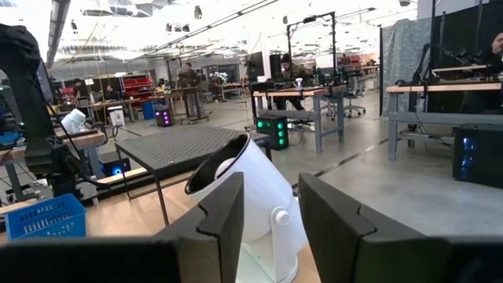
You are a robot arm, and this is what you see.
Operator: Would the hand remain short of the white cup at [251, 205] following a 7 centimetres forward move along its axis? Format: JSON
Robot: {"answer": true}
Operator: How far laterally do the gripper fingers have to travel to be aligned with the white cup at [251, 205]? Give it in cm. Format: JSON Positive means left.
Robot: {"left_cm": 0.9}
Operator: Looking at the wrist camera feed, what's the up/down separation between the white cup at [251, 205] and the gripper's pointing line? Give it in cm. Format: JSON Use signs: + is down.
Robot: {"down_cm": 11.6}
